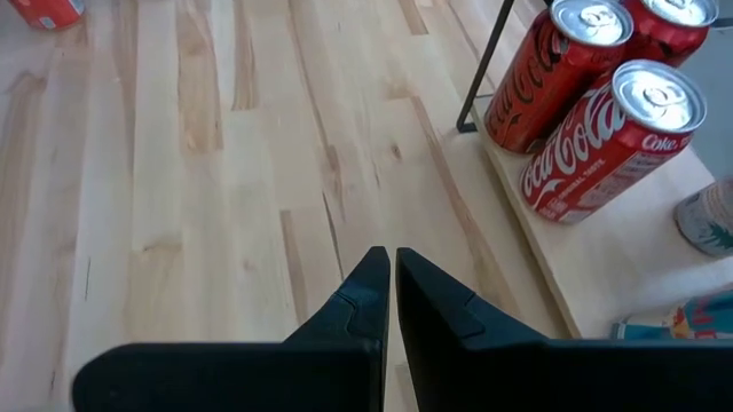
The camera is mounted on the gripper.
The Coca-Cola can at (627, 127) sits 212 millimeters from the camera.
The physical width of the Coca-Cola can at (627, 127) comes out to 63 millimeters.
